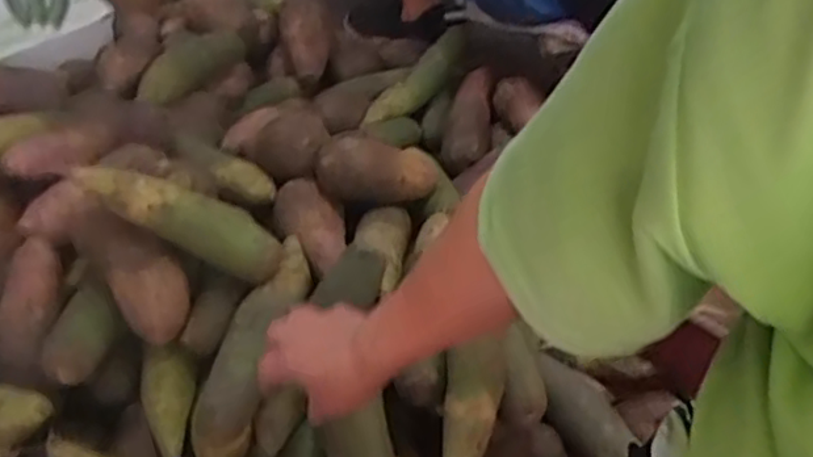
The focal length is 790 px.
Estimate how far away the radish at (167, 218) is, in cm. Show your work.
Opposite edges: (75, 168), (274, 274)
Real span ≈ 20.3 cm
Span in the image = √((274 - 75)² + (274 - 168)²) = 225 px
Distance = focal length × real span / span in the image = 790 × 20.3 / 225 = 71.3 cm
